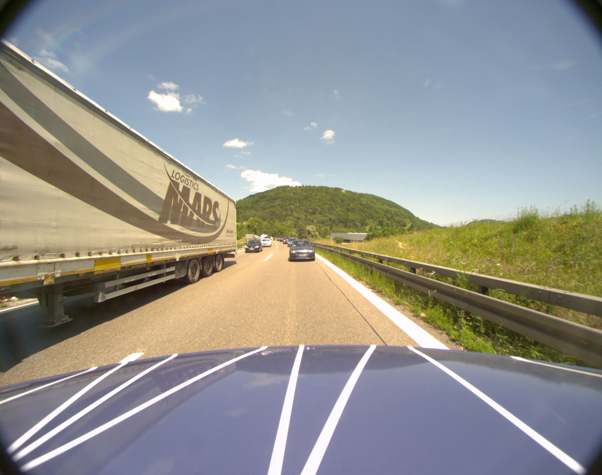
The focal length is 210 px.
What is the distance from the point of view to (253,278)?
29.2ft

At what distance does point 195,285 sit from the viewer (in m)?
7.70

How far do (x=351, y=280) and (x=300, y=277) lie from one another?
2.11m

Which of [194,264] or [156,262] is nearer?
[156,262]

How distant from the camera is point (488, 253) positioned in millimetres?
8791

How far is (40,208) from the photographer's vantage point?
2.96 m

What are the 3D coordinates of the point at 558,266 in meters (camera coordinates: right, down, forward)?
(7.39, 0.77, 6.09)

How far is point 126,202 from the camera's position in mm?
4481

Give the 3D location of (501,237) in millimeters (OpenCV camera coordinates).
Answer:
(8614, -88, 9154)

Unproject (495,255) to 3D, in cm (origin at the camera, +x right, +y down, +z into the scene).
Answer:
(766, 61, 837)

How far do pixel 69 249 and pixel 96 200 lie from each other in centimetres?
97

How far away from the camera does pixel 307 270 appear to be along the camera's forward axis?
10.4m

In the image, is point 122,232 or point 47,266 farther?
point 122,232

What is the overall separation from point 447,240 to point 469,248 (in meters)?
1.56

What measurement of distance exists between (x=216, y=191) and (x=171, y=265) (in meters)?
4.86

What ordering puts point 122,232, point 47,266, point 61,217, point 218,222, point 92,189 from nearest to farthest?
point 47,266 < point 61,217 < point 92,189 < point 122,232 < point 218,222

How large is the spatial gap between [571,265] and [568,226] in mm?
2563

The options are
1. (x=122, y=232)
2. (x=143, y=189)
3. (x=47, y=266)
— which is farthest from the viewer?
(x=143, y=189)

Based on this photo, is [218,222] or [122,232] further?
[218,222]

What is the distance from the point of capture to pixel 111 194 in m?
4.11

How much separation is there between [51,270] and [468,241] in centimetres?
1385

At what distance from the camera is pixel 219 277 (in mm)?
9371

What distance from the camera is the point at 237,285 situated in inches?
301
